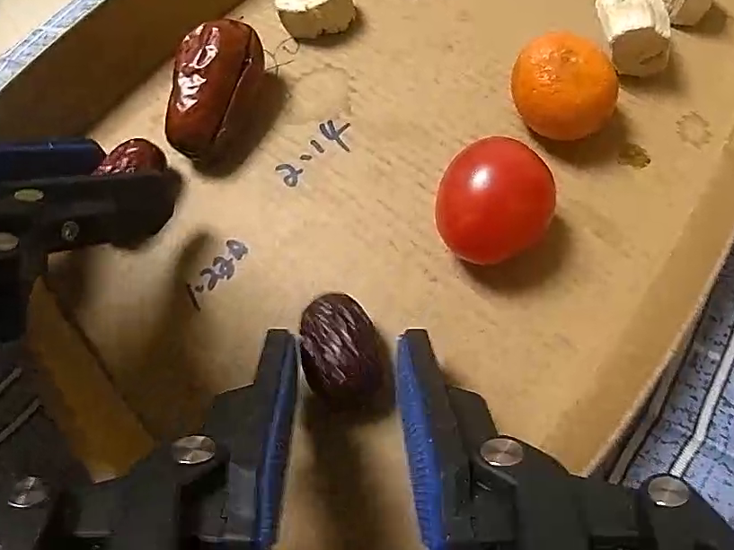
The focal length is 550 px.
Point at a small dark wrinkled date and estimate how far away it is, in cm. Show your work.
Position in the image: (341, 351)
Edge pixels: (335, 293), (348, 407)
Size in pixels = √((348 − 335)² + (407 − 293)²) = 115 px
Actual size ≈ 2.6 cm
Depth = focal length × actual size / size in pixels = 550 × 2.6 / 115 = 12.4 cm
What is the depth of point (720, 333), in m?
0.120
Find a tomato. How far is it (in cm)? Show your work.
Position in the image: (496, 189)
Edge pixels: (437, 227), (550, 170)
Size in pixels = √((550 − 437)² + (227 − 170)²) = 127 px
Actual size ≈ 3.0 cm
Depth = focal length × actual size / size in pixels = 550 × 3.0 / 127 = 13.0 cm
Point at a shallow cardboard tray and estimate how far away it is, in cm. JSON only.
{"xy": [566, 335], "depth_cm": 12.7}
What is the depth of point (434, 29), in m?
0.188
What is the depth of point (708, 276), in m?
0.094
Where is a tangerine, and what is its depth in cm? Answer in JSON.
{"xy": [566, 80], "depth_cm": 13.8}
